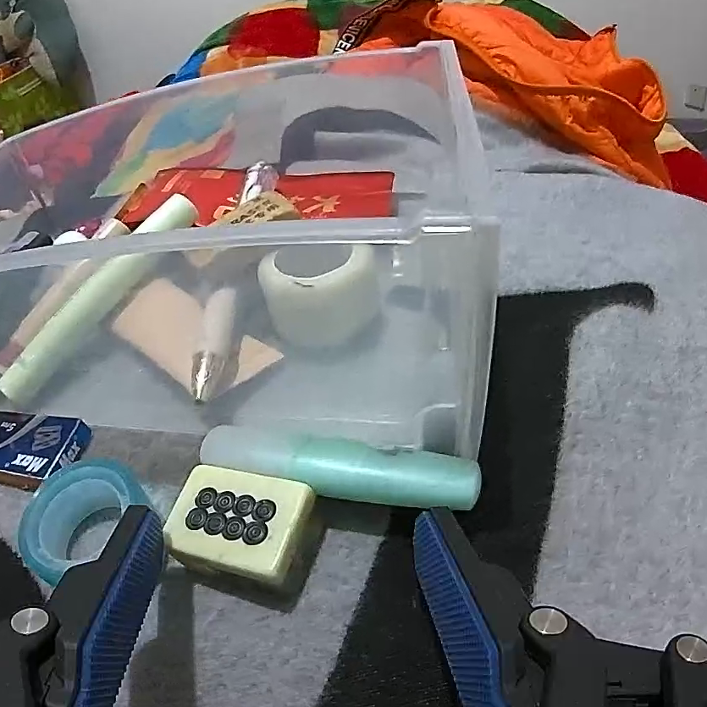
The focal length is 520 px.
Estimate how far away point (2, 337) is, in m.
0.14
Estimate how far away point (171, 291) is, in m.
0.11
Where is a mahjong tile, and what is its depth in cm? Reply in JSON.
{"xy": [239, 518], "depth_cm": 12.0}
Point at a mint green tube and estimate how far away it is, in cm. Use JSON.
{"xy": [362, 475], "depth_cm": 12.0}
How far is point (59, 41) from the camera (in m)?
1.42
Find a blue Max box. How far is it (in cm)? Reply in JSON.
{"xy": [27, 447], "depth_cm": 16.4}
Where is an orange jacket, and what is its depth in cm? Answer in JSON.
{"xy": [564, 64], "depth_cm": 39.4}
